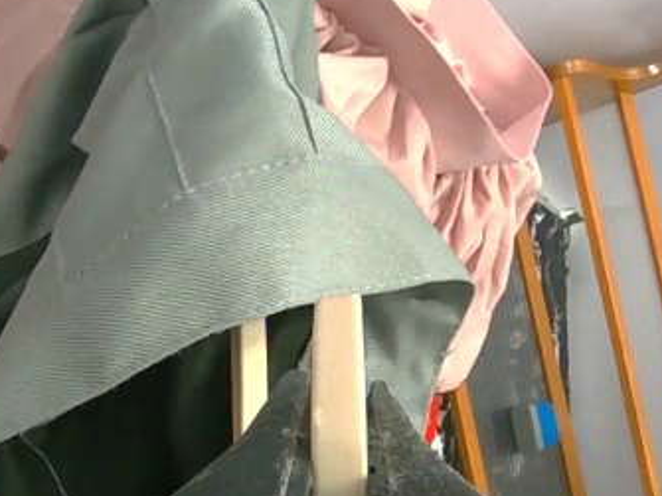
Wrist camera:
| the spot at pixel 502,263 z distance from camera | 21.1 inches. |
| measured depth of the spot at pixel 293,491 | 3.7 inches. |
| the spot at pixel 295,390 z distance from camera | 5.1 inches. |
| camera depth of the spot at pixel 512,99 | 20.7 inches. |
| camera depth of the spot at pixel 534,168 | 21.1 inches. |
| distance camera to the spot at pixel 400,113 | 16.7 inches. |
